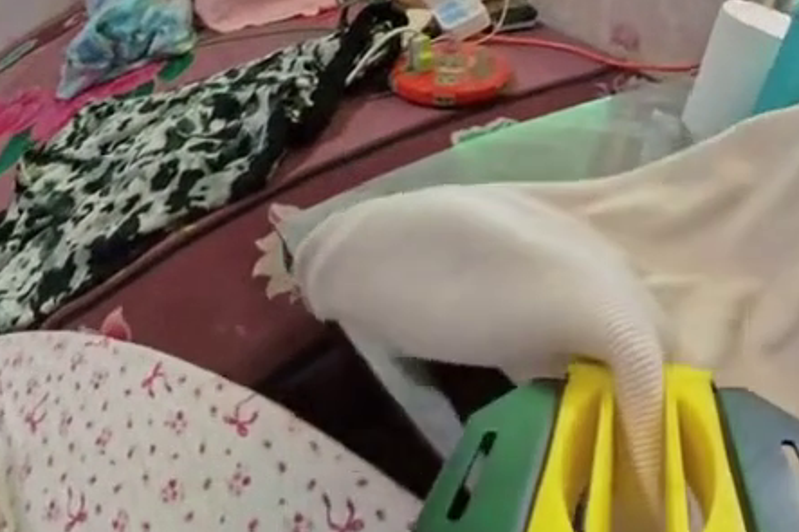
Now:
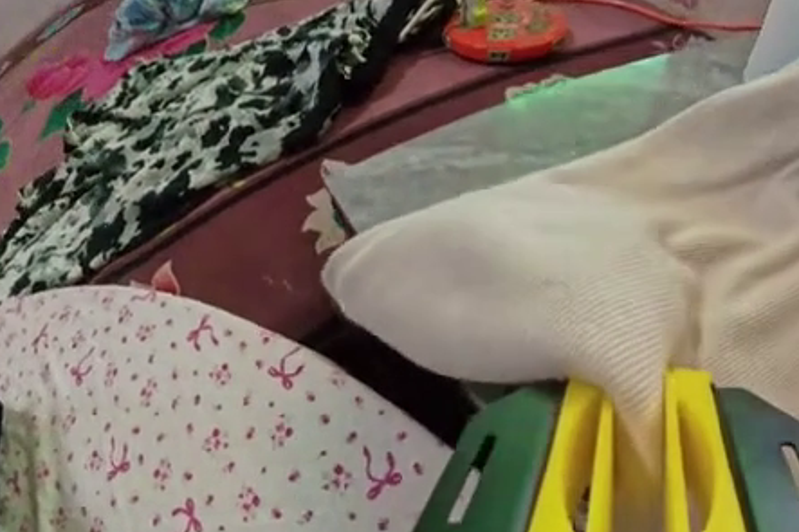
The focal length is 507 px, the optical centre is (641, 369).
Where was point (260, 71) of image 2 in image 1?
[208, 113]
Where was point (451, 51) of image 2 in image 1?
[397, 95]
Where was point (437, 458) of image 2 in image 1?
[399, 502]
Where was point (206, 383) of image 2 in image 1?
[161, 431]
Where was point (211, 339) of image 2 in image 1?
[165, 387]
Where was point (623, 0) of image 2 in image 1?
[565, 43]
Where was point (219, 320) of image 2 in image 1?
[172, 366]
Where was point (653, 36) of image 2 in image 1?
[596, 78]
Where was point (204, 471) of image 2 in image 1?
[163, 521]
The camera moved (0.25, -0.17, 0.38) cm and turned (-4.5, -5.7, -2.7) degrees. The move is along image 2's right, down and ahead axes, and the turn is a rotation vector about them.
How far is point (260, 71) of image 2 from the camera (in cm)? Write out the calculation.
In image 1: (208, 113)
Lens distortion: too large to triangulate
Estimated depth ≈ 42.0 cm
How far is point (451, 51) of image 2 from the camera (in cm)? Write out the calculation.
In image 1: (397, 95)
Lens distortion: too large to triangulate
Estimated depth ≈ 50.7 cm
